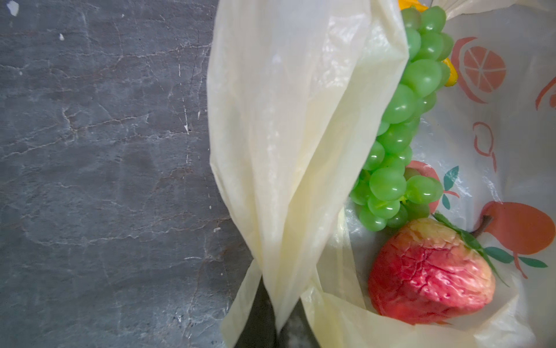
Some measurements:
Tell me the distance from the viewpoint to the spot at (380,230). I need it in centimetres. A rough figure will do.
15 cm
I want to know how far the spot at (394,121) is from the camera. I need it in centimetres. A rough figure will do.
11 cm
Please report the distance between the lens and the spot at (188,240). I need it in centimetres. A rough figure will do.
13 cm
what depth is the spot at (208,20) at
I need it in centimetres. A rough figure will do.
15 cm
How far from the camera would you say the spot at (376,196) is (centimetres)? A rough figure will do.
12 cm
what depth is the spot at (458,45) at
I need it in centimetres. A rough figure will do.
20 cm
